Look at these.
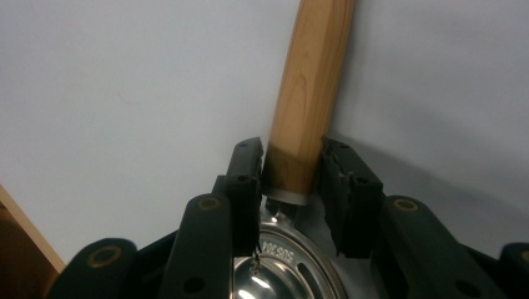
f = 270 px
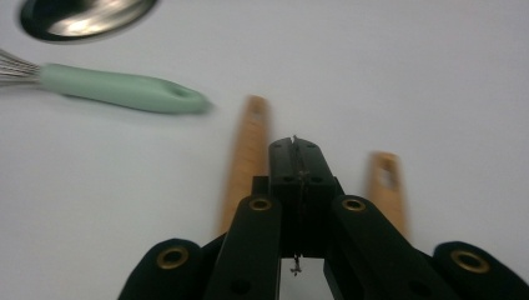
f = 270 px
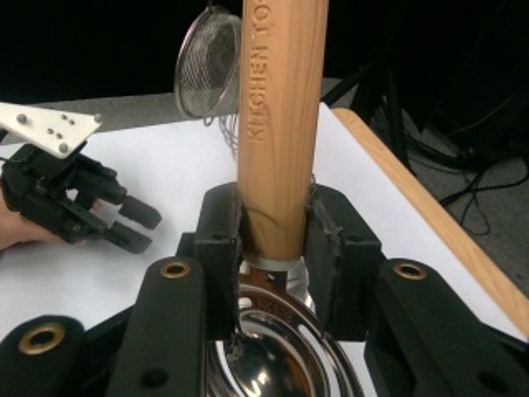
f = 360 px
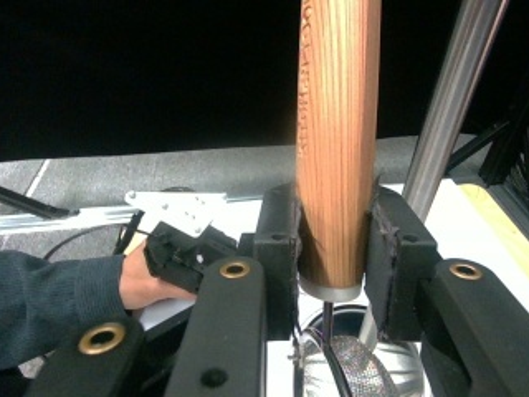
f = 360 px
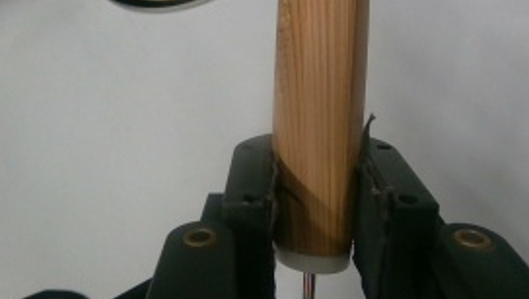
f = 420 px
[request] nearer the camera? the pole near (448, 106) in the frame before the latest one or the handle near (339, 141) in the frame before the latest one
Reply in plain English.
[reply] Comparing the pole near (448, 106) in the frame before the latest one with the handle near (339, 141) in the frame before the latest one, the nearer to the camera is the handle.
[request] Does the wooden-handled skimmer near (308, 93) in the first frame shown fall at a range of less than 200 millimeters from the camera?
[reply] Yes
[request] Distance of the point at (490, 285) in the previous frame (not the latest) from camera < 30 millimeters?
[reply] No
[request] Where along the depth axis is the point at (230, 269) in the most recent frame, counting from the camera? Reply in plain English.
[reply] The depth of the point at (230, 269) in the most recent frame is 64 millimeters.
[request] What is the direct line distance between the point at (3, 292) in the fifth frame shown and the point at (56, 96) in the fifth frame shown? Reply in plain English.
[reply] As the crow flies, the point at (3, 292) in the fifth frame shown to the point at (56, 96) in the fifth frame shown is 112 millimeters.
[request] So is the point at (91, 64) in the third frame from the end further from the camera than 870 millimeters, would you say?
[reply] Yes
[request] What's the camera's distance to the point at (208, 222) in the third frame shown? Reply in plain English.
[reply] The point at (208, 222) in the third frame shown is at a depth of 83 millimeters.
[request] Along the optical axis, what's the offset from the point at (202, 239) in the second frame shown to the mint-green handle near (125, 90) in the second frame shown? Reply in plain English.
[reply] The extra depth of the mint-green handle near (125, 90) in the second frame shown over the point at (202, 239) in the second frame shown is 38 millimeters.
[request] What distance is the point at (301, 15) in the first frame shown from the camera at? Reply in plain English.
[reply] Seen from the camera, the point at (301, 15) in the first frame shown lies at a depth of 91 millimeters.
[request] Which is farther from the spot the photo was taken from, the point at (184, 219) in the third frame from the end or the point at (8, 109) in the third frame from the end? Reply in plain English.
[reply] Measured from the camera, the farther of the point at (184, 219) in the third frame from the end and the point at (8, 109) in the third frame from the end is the point at (184, 219) in the third frame from the end.
